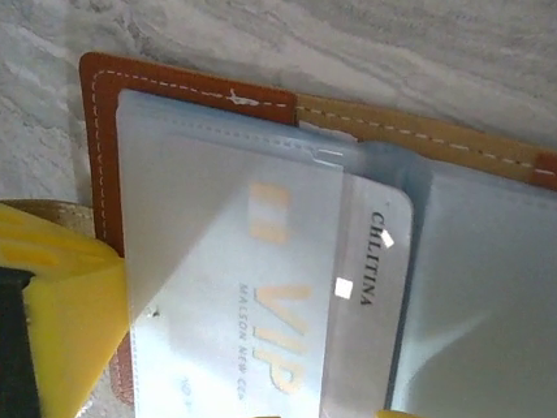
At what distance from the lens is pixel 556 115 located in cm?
7.6

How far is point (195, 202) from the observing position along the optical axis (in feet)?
0.348

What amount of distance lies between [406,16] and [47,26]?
92mm

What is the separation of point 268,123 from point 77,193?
0.074 metres

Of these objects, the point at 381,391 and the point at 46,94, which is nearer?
the point at 381,391

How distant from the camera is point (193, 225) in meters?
0.108

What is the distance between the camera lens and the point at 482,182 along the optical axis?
0.254 ft

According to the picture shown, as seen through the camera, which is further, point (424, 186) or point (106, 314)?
point (106, 314)

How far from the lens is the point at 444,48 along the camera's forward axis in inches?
3.26

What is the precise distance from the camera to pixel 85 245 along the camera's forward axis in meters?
0.128

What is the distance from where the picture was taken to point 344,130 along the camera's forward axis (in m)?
0.093

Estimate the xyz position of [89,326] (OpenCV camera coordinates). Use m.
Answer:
(-0.040, 0.025, 0.110)

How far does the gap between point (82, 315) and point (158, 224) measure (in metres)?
0.024

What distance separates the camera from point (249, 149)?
96 millimetres

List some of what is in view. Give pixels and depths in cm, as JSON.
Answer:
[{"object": "pale VIP card", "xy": [257, 323], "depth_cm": 10.5}]

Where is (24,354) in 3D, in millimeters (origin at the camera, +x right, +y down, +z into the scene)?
(-47, 27, 95)

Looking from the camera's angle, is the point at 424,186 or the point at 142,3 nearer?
the point at 424,186

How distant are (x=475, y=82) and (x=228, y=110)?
4.8cm
